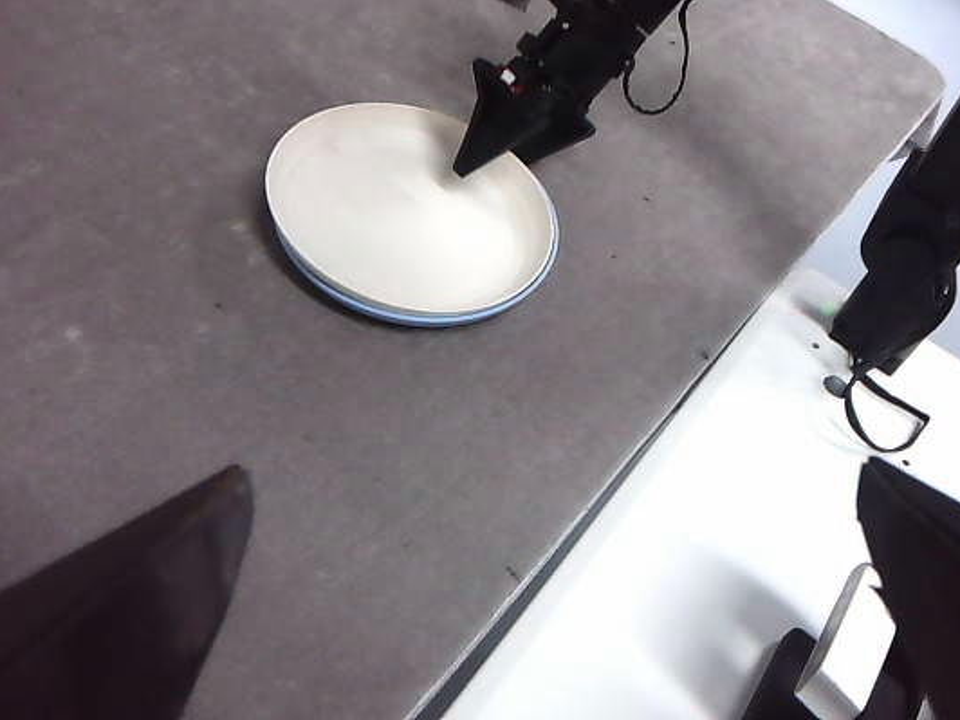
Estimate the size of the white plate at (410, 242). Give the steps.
Real span ≈ 20.4 cm
Opposite edges: (268, 168), (550, 262)
Span in pixels = √((550 − 268)² + (262 − 168)²) = 297 px
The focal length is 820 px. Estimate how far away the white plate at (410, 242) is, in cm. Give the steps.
Distance = focal length × real span / span in pixels = 820 × 20.4 / 297 = 56.3 cm
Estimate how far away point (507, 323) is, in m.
0.568
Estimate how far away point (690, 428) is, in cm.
54.7
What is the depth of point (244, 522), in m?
0.123
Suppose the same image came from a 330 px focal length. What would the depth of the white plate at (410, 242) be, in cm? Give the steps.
Distance = focal length × real span / span in pixels = 330 × 20.4 / 297 = 22.7 cm
